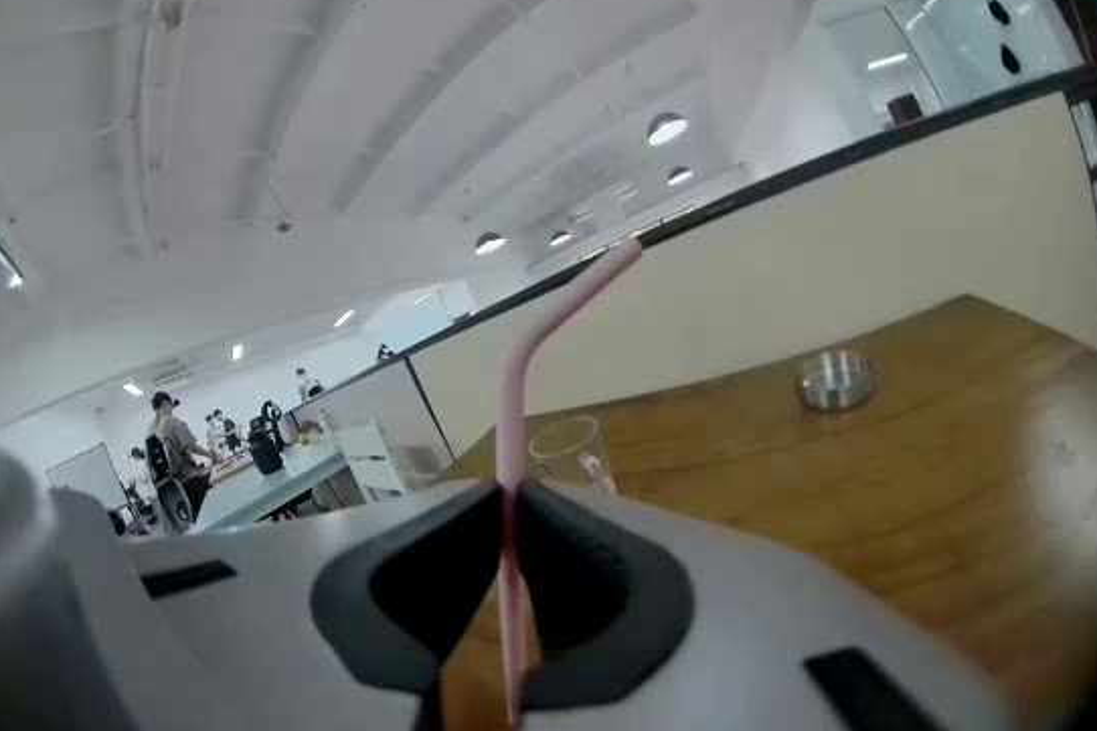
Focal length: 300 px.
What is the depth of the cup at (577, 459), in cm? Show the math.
Actual size ≈ 7.3 cm
Edge pixels: (537, 469), (606, 452)
Apparent size = √((606 − 537)² + (469 − 452)²) = 71 px
Distance = focal length × actual size / apparent size = 300 × 7.3 / 71 = 30.8 cm
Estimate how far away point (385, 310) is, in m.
5.47
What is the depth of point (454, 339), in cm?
79.9
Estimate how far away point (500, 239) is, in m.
4.61
